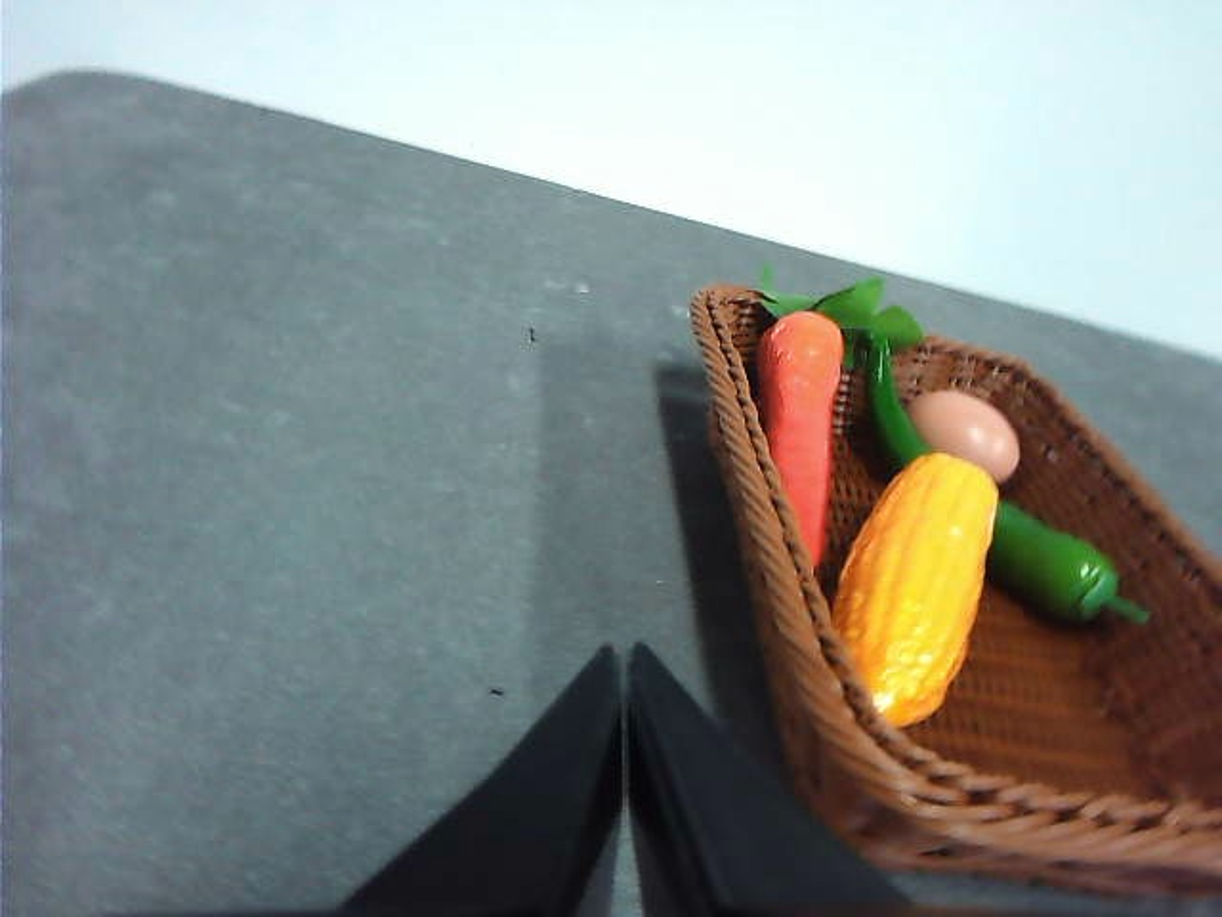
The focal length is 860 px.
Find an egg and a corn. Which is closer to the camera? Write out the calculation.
Egg: pixel (965, 434), depth ≈ 41.6 cm
Corn: pixel (919, 581), depth ≈ 28.4 cm
Depths: 28.4 < 41.6
Closer: corn
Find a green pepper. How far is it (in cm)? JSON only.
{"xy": [1041, 558], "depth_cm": 34.9}
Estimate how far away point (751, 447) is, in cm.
30.6
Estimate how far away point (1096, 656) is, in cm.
34.4
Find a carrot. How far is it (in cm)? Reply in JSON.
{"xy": [802, 411], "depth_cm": 37.0}
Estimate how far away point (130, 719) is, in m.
0.230
